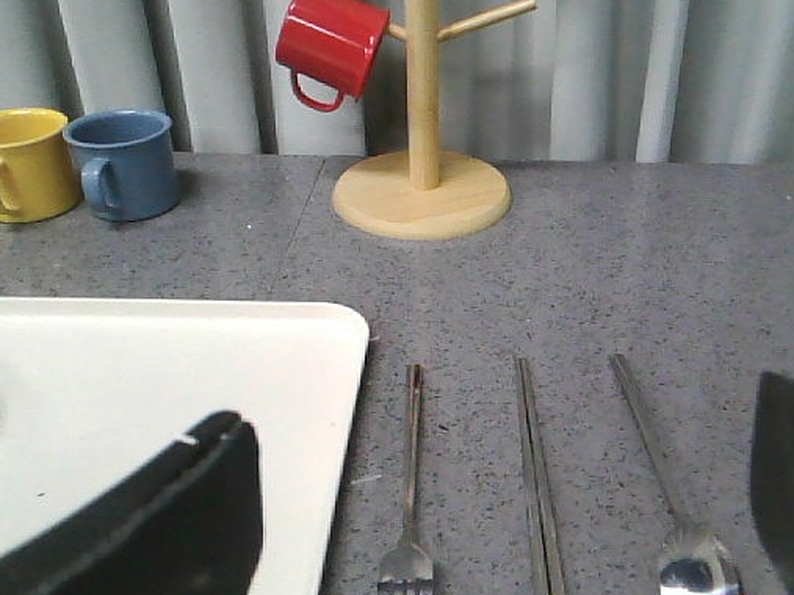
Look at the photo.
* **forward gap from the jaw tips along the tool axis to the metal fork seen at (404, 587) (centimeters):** 17
